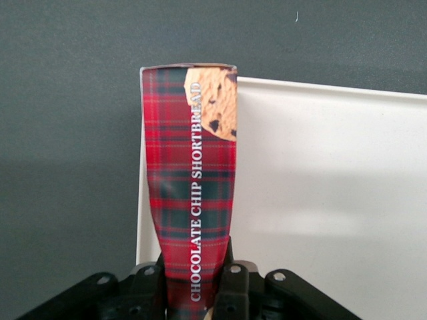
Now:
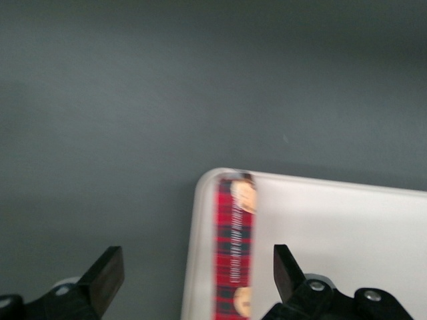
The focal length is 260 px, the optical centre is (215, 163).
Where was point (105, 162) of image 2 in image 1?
[19, 82]
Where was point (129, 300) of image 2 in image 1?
hidden
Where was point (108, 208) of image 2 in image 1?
[33, 155]
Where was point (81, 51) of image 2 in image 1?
out of view
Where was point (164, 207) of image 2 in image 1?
[118, 151]
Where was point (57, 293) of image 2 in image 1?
on the gripper
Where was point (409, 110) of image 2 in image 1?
out of view
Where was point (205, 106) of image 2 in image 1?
out of view
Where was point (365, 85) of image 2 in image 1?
out of view
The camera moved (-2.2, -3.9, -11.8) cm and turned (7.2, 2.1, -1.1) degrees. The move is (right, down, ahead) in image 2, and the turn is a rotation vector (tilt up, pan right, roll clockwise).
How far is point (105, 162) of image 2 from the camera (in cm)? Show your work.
Match in image 1: (19, 82)
Lens distortion: small
Corrected for the turn = (19, 82) rotated by (-7.2, -2.1, 1.1) degrees = (12, 111)
Disparity in x = 12 − 105 = -93 px
Pixels from centre = 12 − 215 = -203 px
Depth = (focal length × move right − pixels from centre × move ahead) ÷ disparity = (260 × (-2.2) − (-203) × (-11.8)) ÷ (-93) = (-572 − 2395.4) ÷ (-93) = -2967.4 ÷ (-93) = 31.9 cm
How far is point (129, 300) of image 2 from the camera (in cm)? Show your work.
Match in image 1: hidden, so can't triangulate
Depth by eye ≈ 32.5 cm
